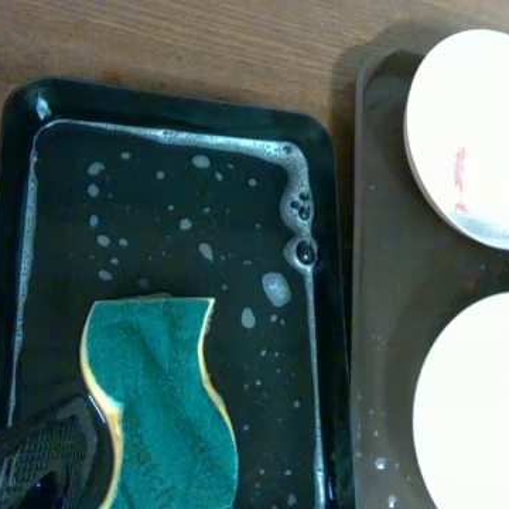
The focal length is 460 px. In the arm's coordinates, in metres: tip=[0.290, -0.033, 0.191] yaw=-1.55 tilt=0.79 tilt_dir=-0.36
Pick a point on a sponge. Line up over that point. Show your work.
Sponge: at (159, 402)
Where the gripper would land: (206, 391)
Gap right in the picture ≈ -0.025 m
Gap up in the picture ≈ -0.006 m
Picture right, in the arm's axes = (cos(yaw), sin(yaw)) = (cos(-1.55), sin(-1.55)) = (0.021, -1.000)
Picture up, in the arm's axes = (-sin(yaw), cos(yaw)) = (1.000, 0.021)
Move = gap right · picture right + gap up · picture up = -0.025 · (0.021, -1.000) + (-0.006) · (1.000, 0.021) = (-0.007, 0.025) m
Goal = tip + move = (0.290, -0.033) + (-0.007, 0.025) = (0.283, -0.008) m
Length of the move = √((-0.007)² + 0.025²) = 0.026 m
Lined up to begin with (within 0.02 m)? 0.026 ≥ 0.02, so no
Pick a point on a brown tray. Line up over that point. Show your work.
Brown tray: at (426, 270)
Where the gripper would land: (206, 391)
Gap right in the picture ≈ 0.164 m
Gap up in the picture ≈ 0.090 m
Picture right, in the arm's axes = (cos(yaw), sin(yaw)) = (cos(-1.55), sin(-1.55)) = (0.021, -1.000)
Picture up, in the arm's axes = (-sin(yaw), cos(yaw)) = (1.000, 0.021)
Move = gap right · picture right + gap up · picture up = 0.164 · (0.021, -1.000) + 0.090 · (1.000, 0.021) = (0.093, -0.162) m
Goal = tip + move = (0.290, -0.033) + (0.093, -0.162) = (0.383, -0.195) m
Length of the move = √(0.093² + (-0.162)²) = 0.187 m
Lined up to begin with (within 0.02 m)? 0.187 ≥ 0.02, so no
